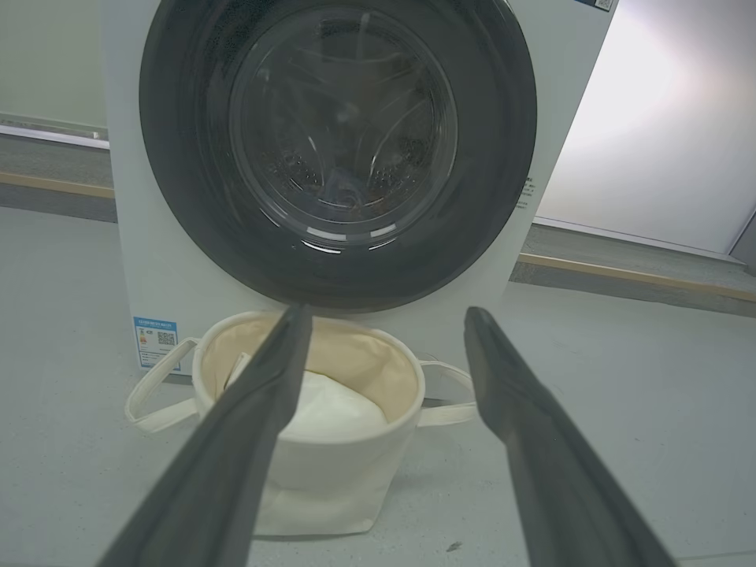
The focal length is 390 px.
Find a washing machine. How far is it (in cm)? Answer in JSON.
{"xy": [339, 128], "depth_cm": 53.5}
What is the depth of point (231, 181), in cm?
52.0
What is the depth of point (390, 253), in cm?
56.5
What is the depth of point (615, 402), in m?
0.920
